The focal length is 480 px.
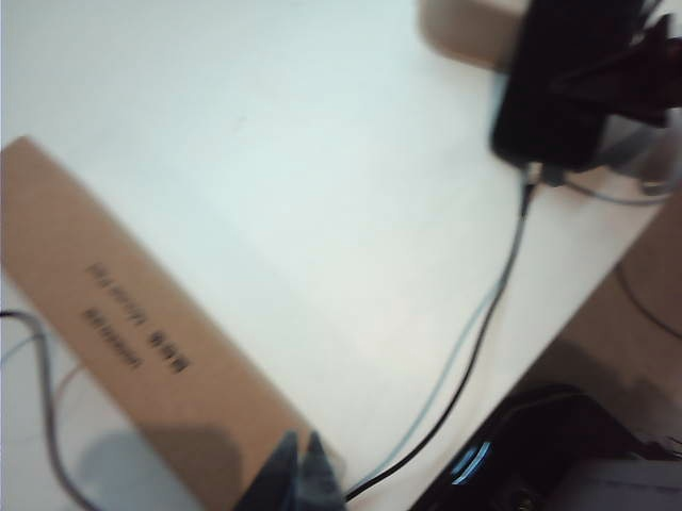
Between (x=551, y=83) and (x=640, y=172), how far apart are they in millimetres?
113

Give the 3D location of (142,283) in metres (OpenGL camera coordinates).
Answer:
(-0.125, -0.016, -0.293)

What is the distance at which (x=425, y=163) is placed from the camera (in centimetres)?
40.1

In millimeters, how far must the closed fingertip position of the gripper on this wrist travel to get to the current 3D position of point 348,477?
261

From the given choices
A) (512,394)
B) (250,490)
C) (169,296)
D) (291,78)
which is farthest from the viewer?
(512,394)

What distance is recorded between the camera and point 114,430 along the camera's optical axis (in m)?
0.332

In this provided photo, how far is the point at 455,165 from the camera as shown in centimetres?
40.2

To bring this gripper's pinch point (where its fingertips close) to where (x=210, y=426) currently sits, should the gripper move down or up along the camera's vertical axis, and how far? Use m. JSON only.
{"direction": "down", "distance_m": 0.058}

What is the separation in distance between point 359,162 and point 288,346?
0.160 m

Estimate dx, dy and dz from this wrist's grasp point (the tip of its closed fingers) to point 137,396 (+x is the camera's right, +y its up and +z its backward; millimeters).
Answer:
(-111, -42, -181)

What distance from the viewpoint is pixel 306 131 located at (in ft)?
1.324

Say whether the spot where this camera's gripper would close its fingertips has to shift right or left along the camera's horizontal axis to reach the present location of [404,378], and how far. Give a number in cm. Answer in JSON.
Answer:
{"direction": "right", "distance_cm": 4.9}

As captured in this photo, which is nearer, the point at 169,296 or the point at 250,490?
the point at 250,490

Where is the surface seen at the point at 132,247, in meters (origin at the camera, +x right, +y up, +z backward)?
(-0.134, 0.006, -0.299)

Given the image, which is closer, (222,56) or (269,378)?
(269,378)

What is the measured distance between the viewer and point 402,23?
440 mm

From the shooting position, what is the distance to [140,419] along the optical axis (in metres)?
0.273

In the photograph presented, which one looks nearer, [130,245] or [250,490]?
[250,490]

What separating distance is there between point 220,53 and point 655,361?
1141 mm

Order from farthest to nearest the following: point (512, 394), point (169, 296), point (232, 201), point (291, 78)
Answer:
point (512, 394)
point (291, 78)
point (232, 201)
point (169, 296)

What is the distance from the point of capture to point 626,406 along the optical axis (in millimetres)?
1071

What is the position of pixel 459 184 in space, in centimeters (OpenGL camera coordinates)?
(9.0, 5.9, -39.7)

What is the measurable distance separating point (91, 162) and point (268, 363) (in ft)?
0.702

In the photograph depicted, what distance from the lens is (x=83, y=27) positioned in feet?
1.375

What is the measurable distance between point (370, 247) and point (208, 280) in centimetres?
12.6

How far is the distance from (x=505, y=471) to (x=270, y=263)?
0.728m

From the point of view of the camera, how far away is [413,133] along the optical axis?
1.341ft
